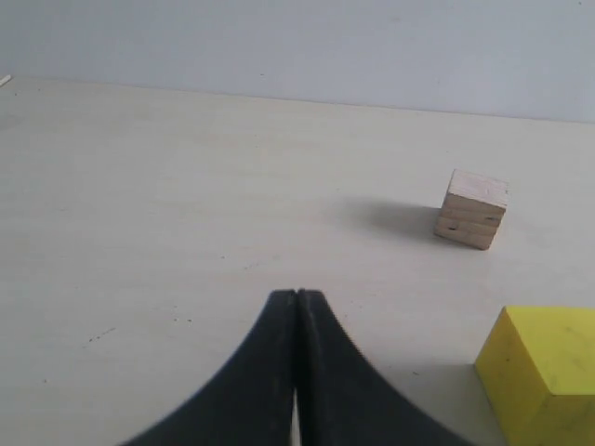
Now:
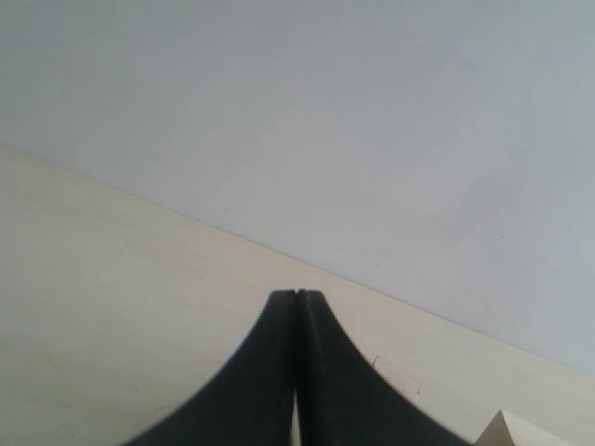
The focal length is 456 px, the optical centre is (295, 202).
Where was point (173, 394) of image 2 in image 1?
[258, 252]
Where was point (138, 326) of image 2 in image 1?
[209, 204]
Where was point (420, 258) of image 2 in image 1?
[486, 59]
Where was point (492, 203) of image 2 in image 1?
out of view
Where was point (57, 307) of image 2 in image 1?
[129, 205]
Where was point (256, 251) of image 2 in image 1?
[305, 107]
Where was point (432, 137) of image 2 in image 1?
out of view
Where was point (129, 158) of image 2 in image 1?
[148, 49]
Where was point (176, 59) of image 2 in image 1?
out of view
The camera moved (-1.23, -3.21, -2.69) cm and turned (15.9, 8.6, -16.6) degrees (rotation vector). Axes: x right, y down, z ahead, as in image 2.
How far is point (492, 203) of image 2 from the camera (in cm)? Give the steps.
In image 1: out of view, so can't triangulate
Estimated depth ≈ 67.6 cm
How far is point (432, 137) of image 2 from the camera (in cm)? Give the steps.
In image 1: out of view, so can't triangulate
Estimated depth ≈ 64.1 cm
